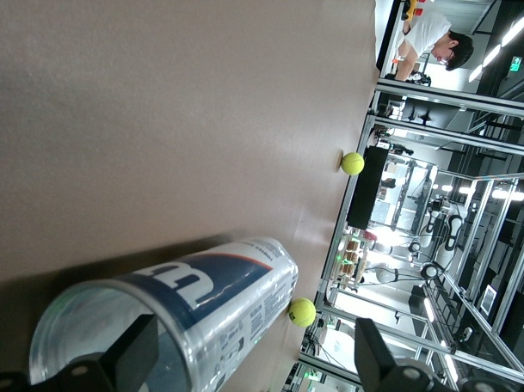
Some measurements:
**Question:** tool tip to the can at (215, 300), distance please
**Answer:** About 0.028 m.

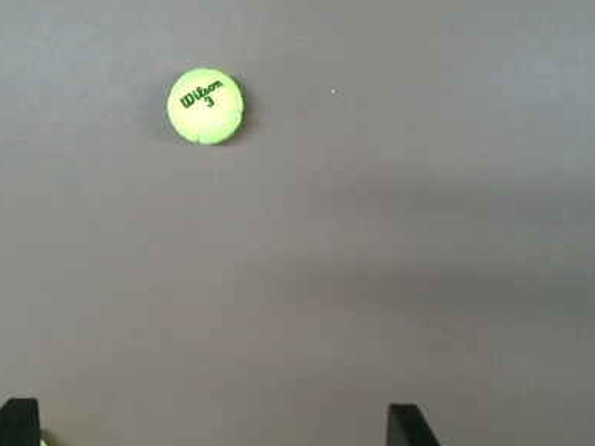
**Question:** tool tip to the yellow-green tennis ball at (204, 99), distance please
**Answer:** About 0.388 m.

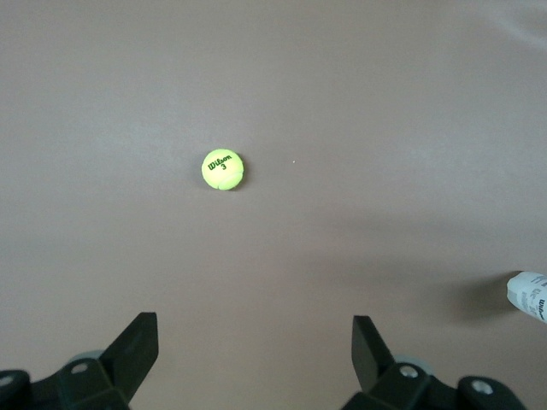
**Question:** tool tip to the yellow-green tennis ball at (223, 164), distance please
**Answer:** About 0.396 m.

